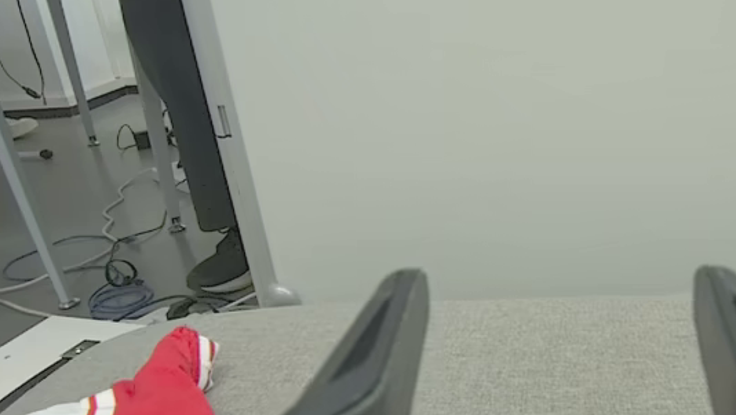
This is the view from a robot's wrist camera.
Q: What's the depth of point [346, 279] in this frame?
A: 31.2 inches
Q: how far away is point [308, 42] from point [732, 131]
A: 16.6 inches
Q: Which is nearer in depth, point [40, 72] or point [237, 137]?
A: Point [237, 137]
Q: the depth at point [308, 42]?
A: 27.1 inches
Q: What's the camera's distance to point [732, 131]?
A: 23.4 inches
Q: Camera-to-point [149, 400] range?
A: 14.4 inches
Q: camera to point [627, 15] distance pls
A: 23.0 inches
